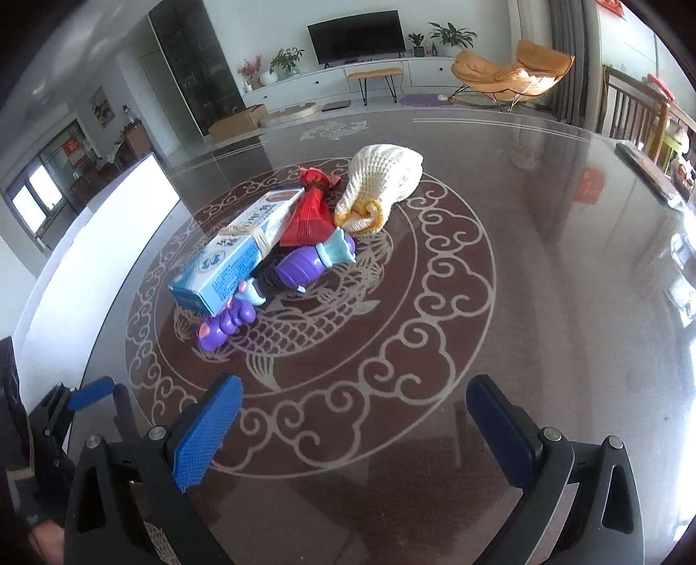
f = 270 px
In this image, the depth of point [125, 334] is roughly 8.4 inches.
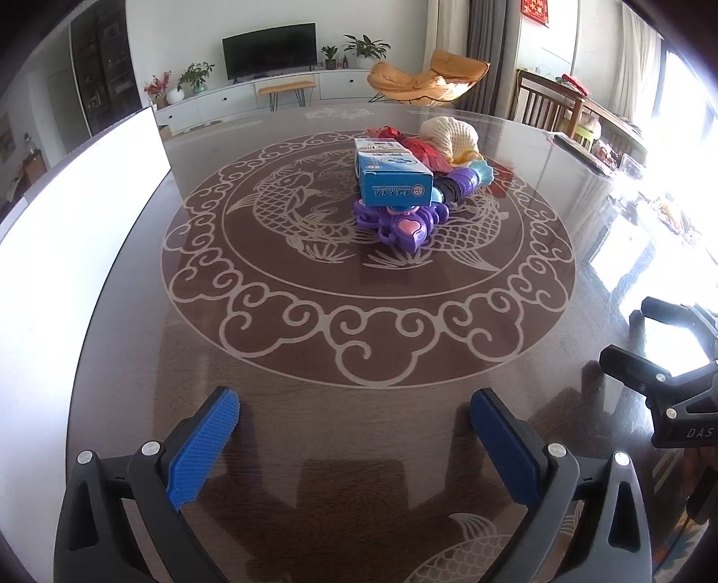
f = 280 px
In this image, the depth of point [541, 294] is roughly 6.2 inches.
